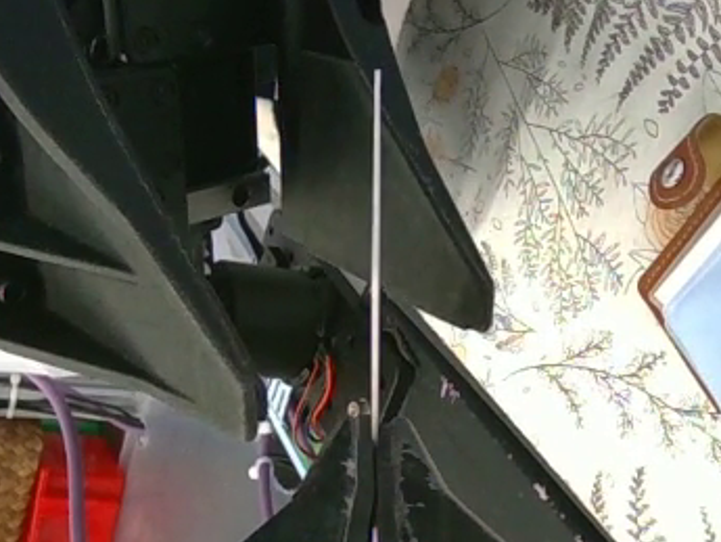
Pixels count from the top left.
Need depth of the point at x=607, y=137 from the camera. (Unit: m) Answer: 0.343
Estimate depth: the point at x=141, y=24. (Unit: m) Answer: 0.205
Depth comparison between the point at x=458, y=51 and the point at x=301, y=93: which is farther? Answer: point at x=458, y=51
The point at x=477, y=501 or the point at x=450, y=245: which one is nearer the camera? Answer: point at x=450, y=245
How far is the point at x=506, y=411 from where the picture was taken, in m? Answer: 0.372
